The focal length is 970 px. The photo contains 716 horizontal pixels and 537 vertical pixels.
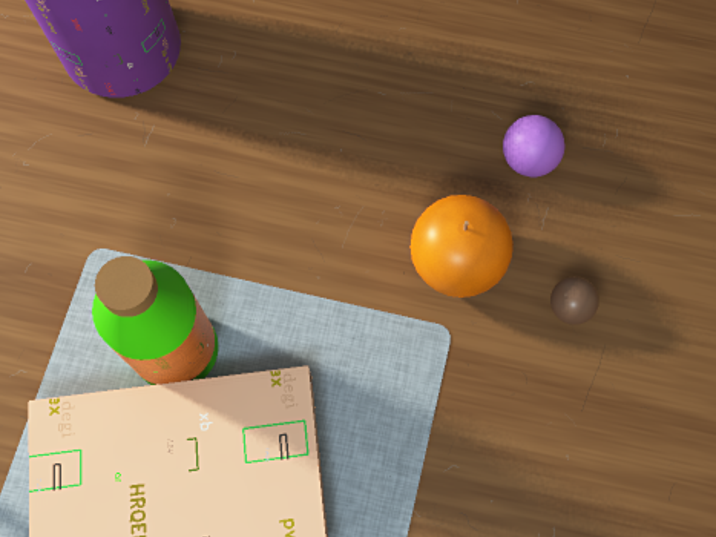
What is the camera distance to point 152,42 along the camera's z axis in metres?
0.671

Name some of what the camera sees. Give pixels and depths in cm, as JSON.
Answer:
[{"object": "bottle", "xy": [154, 321], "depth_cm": 54.0}, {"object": "ball", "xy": [534, 146], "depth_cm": 65.0}, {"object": "book", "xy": [174, 484], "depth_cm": 59.3}]

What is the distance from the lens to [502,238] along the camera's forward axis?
2.016 feet

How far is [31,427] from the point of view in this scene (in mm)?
607

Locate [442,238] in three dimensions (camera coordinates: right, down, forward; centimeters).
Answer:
(5.3, -1.9, 60.9)

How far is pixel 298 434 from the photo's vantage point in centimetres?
60.1

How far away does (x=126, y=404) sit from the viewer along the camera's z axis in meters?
0.610

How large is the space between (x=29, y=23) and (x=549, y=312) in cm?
43.6

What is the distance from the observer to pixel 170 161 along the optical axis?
697mm

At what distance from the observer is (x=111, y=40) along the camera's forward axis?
2.110 ft

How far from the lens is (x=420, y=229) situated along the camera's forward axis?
24.49 inches

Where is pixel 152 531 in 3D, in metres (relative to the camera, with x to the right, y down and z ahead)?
(-0.120, 0.155, 0.584)
